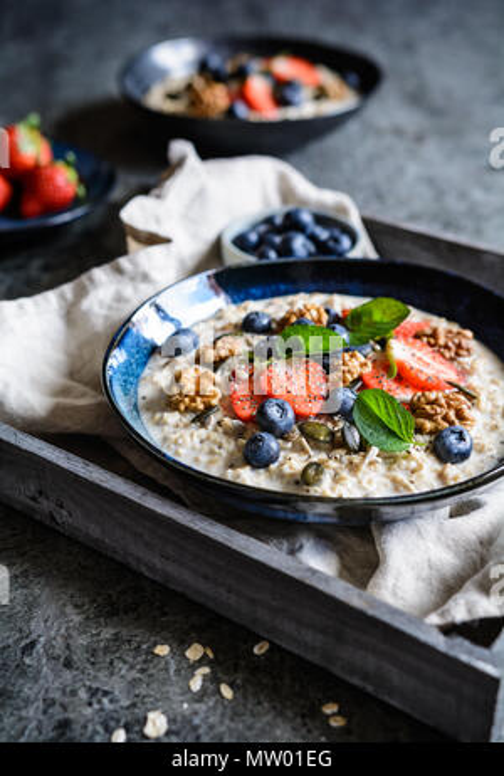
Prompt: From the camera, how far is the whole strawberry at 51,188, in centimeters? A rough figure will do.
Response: About 80 cm from the camera.

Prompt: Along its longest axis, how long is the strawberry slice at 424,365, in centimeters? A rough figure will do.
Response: It measures roughly 4 cm.

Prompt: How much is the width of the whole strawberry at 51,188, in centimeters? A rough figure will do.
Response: Close to 3 cm.

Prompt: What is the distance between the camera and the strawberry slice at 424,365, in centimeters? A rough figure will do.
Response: Approximately 63 cm.

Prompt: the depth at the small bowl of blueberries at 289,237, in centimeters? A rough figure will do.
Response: Maybe 72 cm.

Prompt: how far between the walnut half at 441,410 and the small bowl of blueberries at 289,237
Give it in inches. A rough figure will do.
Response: Around 6 in, point to point.

